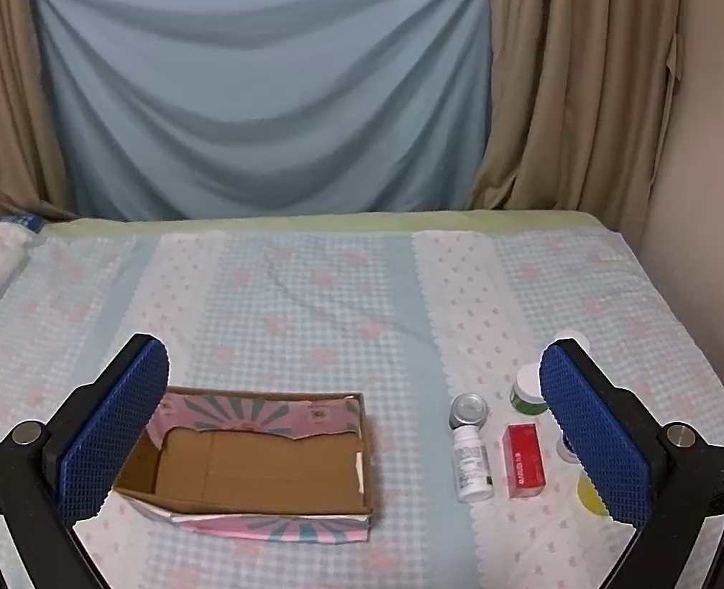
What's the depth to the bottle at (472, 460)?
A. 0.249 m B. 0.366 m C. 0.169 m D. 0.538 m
D
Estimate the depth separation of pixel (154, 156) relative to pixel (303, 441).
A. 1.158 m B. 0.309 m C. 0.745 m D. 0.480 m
D
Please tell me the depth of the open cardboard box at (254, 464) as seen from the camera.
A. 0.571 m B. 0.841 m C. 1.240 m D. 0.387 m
A
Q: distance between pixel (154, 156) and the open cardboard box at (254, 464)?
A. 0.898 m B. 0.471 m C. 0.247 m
A
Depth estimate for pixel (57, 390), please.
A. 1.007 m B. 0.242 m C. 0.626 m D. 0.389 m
C
